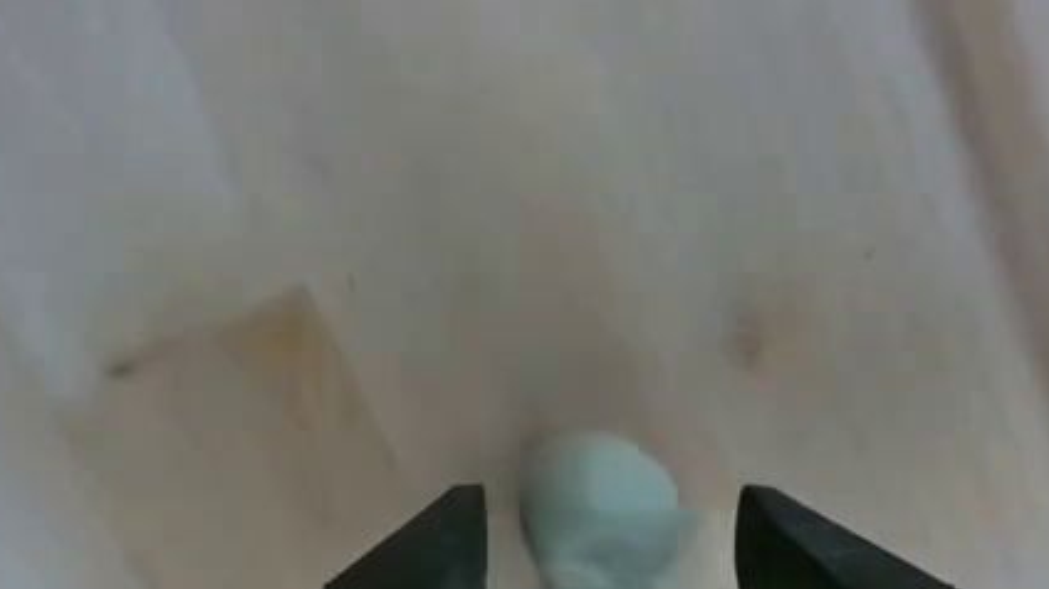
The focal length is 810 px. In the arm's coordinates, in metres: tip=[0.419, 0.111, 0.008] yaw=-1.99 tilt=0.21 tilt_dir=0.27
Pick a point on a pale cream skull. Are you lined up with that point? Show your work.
Pale cream skull: at (597, 538)
Spot straight below the gripper: (631, 520)
Gap right in the image ≈ -0.005 m
Gap up in the image ≈ -0.002 m
Image right, in the arm's axes = (cos(yaw), sin(yaw)) = (cos(-1.99), sin(-1.99)) = (-0.407, -0.913)
Image up, in the arm's axes = (-sin(yaw), cos(yaw)) = (0.913, -0.407)
Move = gap right × image right + gap up × image up = -0.005 × (-0.407, -0.913) + (-0.002) × (0.913, -0.407) = (0.000, 0.005) m
Goal = tip + move = (0.419, 0.111) + (0.000, 0.005) = (0.419, 0.116) m
Distance to move = √(0.000² + 0.005²) = 0.005 m
Lined up (within 0.02 m)? 0.005 < 0.02, so yes
